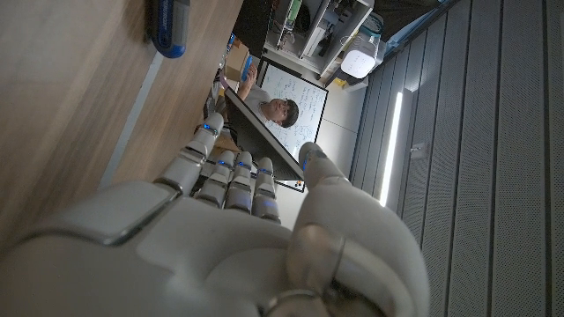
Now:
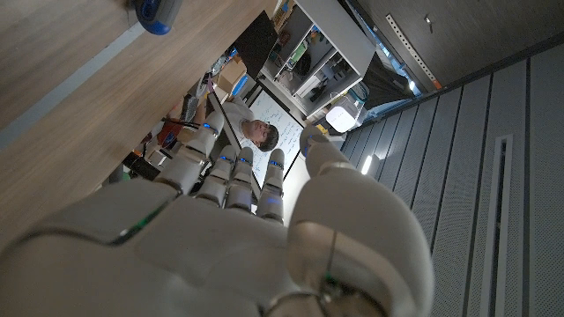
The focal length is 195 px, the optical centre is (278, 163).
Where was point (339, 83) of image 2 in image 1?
[347, 24]
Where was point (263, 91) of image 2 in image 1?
[269, 65]
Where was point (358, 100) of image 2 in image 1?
[372, 35]
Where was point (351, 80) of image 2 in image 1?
[359, 16]
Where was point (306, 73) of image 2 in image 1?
[308, 28]
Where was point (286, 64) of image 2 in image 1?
[285, 27]
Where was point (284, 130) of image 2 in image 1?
[301, 98]
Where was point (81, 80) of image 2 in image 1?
[132, 124]
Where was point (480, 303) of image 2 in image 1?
out of view
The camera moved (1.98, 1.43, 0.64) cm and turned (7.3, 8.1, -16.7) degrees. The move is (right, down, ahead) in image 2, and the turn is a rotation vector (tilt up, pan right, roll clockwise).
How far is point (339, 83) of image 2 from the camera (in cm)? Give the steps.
Match in image 1: (347, 24)
Lens distortion: small, but non-square pixels can throw off triangulation
Estimated depth ≈ 215.0 cm
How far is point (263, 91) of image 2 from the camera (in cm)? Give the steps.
Match in image 1: (269, 65)
Lens distortion: small, but non-square pixels can throw off triangulation
Estimated depth ≈ 231.4 cm
